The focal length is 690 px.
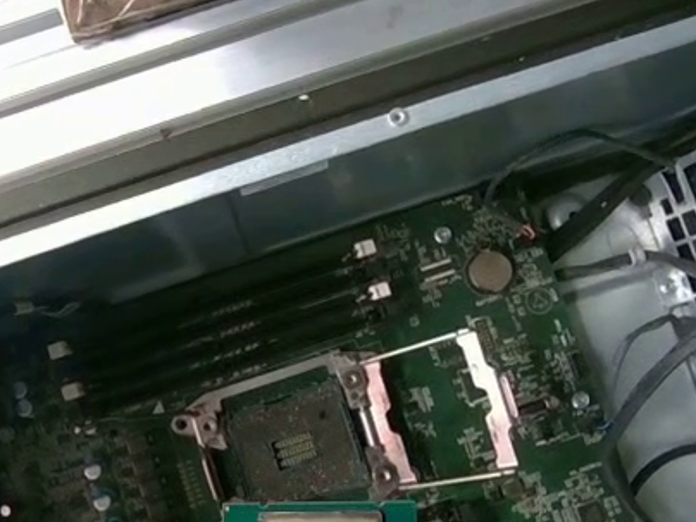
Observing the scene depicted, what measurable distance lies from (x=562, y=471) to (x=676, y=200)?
0.137 metres

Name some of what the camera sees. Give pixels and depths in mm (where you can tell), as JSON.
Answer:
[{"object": "cpu cover", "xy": [472, 403], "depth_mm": 324}, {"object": "thin wire locking lever", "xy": [452, 481]}]

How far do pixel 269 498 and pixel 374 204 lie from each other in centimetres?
14.3

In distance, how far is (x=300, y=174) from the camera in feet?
0.751

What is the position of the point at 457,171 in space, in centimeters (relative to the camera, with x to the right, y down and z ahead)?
(4.5, -3.7, 29.8)

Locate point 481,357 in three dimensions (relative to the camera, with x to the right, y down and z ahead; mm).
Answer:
(53, 39, 280)

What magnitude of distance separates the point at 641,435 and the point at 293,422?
0.169 meters

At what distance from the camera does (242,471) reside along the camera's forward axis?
307 millimetres

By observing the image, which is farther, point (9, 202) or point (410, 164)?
point (410, 164)

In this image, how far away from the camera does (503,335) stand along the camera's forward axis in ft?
1.082

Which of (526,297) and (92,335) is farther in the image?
(526,297)

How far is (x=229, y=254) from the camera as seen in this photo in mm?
307

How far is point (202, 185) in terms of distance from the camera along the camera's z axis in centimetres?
17.9

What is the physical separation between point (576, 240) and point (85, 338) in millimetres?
243

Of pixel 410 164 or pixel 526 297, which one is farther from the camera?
pixel 526 297

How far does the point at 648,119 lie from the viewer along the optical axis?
33.5 centimetres

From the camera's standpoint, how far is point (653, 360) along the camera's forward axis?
345 millimetres

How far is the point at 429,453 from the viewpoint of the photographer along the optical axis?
1.042ft
